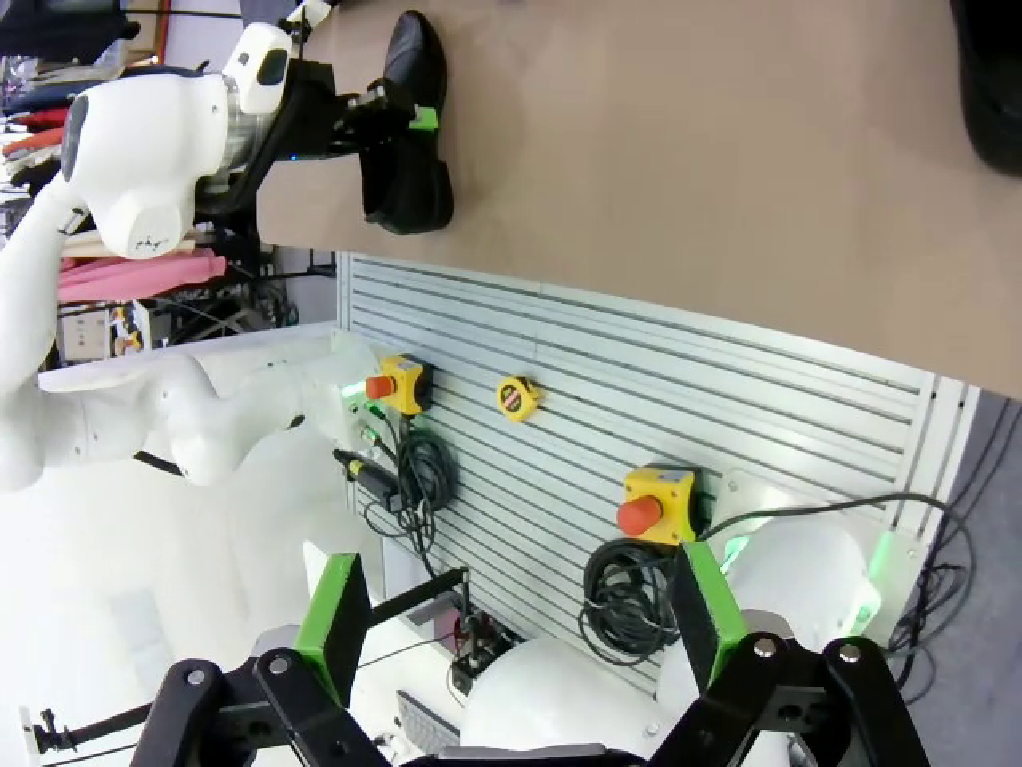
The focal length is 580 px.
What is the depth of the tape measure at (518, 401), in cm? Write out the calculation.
True size ~ 5.9 cm
Edges: (518, 377), (518, 421)
Apparent size = 421 - 377 = 44 px
Depth = focal length * true size / apparent size = 580 * 5.9 / 44 = 77.8 cm
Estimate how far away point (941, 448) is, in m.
0.436
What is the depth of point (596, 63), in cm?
46.0
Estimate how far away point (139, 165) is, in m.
0.351
